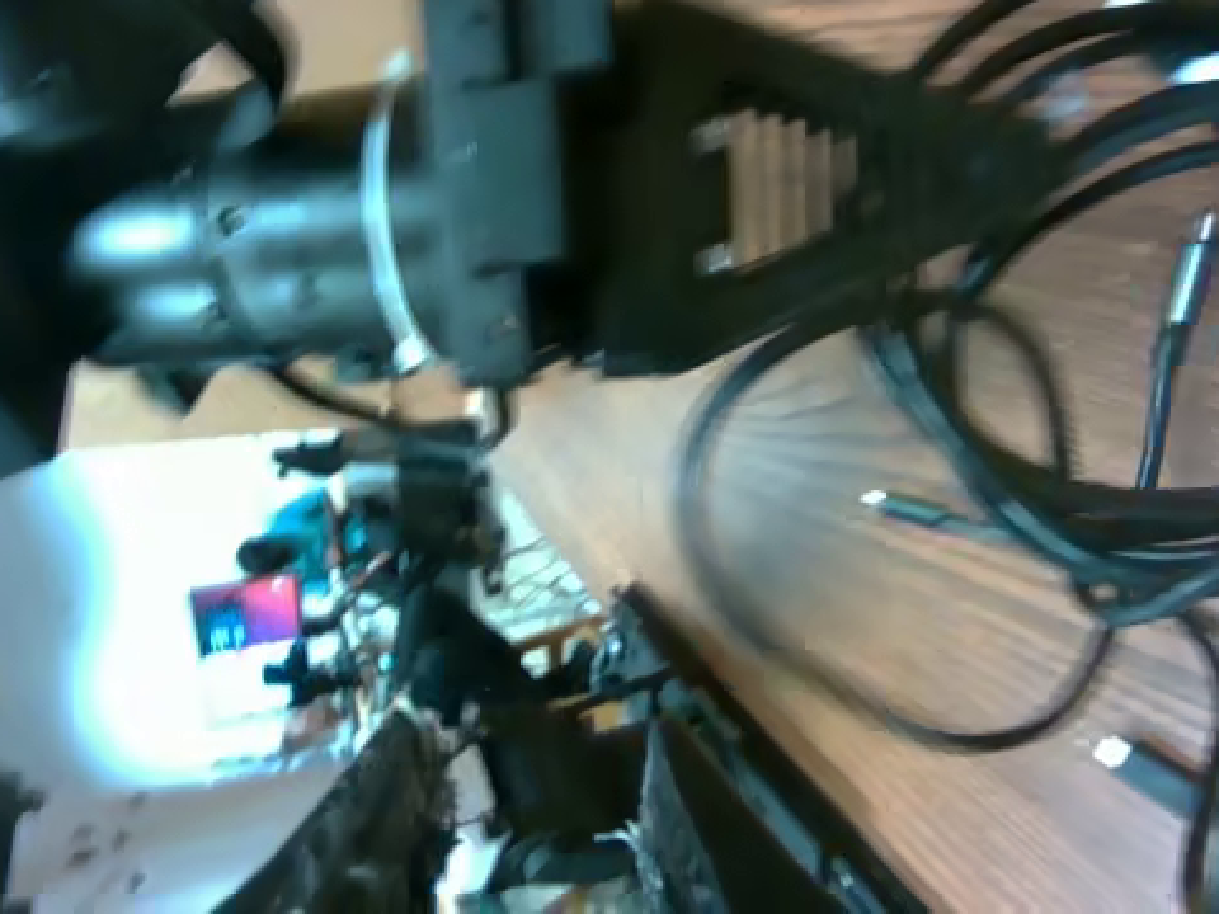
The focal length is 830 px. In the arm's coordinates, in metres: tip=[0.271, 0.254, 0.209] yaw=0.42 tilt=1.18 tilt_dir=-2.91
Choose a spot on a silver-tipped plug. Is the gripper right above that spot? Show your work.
Silver-tipped plug: pixel (1192, 255)
Going straight down, the gripper lands: right of the image
Gap right in the image ≈ -0.071 m
Gap up in the image ≈ 0.056 m
Image right, in the arm's axes = (cos(yaw), sin(yaw)) = (cos(0.42), sin(0.42)) = (0.913, 0.408)
Image up, in the arm's axes = (-sin(yaw), cos(yaw)) = (-0.408, 0.913)
Move = gap right × image right + gap up × image up = -0.071 × (0.913, 0.408) + 0.056 × (-0.408, 0.913) = (-0.088, 0.022) m
Goal = tip + move = (0.271, 0.254) + (-0.088, 0.022) = (0.183, 0.276) m
Length of the move = √((-0.088)² + 0.022²) = 0.091 m
Lined up (within 0.02 m)? 0.091 ≥ 0.02, so no
